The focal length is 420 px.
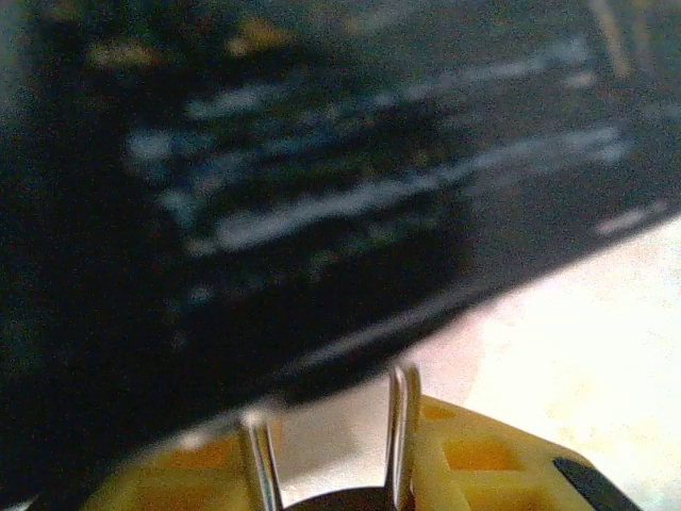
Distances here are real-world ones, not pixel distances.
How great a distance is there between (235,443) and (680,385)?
0.519ft

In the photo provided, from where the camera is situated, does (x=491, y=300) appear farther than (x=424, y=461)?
Yes

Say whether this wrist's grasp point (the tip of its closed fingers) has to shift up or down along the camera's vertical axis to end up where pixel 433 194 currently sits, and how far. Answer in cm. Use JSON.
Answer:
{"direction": "up", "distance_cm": 5.2}

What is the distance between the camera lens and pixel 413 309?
0.376 feet

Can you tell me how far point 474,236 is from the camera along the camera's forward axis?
0.396 ft

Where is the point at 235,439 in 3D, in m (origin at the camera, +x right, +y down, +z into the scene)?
(-0.016, 0.030, 0.070)

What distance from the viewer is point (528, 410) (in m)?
0.125

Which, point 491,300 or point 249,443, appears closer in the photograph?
point 249,443

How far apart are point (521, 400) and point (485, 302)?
3.2cm

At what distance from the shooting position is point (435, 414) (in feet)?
0.261

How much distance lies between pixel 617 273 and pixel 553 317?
1.21 inches

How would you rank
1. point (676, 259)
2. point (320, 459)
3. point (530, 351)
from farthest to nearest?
point (676, 259) → point (530, 351) → point (320, 459)

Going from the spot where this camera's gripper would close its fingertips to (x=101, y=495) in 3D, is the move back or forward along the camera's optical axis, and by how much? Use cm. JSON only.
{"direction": "back", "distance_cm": 3.9}

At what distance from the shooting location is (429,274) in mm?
116

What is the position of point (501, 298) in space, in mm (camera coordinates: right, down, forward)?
(50, 12, 123)

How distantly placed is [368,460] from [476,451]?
0.045m

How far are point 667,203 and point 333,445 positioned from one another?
0.460 feet

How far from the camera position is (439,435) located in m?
0.071

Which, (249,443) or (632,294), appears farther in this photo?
(632,294)

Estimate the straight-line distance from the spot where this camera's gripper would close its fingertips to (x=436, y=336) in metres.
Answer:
0.038

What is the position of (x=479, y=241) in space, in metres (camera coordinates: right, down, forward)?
(0.042, -0.005, 0.121)

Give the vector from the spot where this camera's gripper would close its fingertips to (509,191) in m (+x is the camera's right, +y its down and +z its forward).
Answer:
(0.051, -0.054, 0.030)

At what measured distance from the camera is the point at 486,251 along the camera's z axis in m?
0.122

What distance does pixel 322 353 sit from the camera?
10.6 cm

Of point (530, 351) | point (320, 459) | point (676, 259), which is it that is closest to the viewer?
point (320, 459)

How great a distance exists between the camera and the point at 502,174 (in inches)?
4.84

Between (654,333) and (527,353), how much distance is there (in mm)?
55
